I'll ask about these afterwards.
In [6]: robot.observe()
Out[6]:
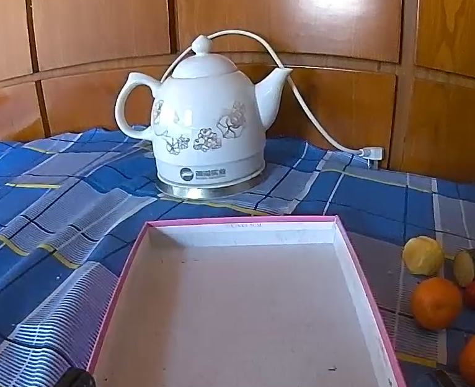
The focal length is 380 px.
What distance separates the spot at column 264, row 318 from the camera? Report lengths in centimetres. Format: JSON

{"estimate_cm": 28.0}

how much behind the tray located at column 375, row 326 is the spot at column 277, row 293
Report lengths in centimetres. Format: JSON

{"estimate_cm": 7.0}

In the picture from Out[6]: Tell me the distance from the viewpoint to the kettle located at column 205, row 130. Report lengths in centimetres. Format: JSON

{"estimate_cm": 44.7}

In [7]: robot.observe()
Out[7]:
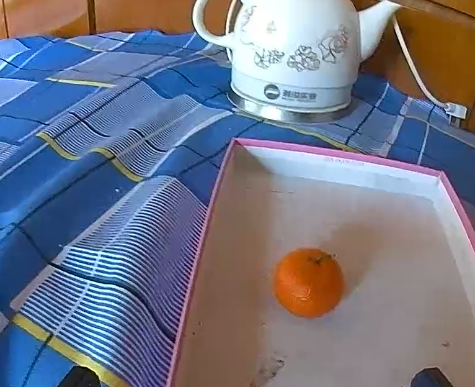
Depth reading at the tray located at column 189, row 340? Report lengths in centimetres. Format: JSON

{"estimate_cm": 18.1}

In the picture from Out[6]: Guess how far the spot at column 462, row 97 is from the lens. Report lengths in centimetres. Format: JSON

{"estimate_cm": 49.7}

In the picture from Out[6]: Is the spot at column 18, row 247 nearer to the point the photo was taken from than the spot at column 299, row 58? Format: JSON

{"estimate": true}

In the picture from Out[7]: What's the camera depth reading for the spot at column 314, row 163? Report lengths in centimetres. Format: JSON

{"estimate_cm": 31.8}

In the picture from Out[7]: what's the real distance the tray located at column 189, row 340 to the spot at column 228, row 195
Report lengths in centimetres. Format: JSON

{"estimate_cm": 13.1}

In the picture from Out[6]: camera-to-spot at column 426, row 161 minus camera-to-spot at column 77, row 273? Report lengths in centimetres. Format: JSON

{"estimate_cm": 23.2}

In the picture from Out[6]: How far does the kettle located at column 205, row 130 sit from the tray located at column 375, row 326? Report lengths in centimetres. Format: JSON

{"estimate_cm": 29.8}

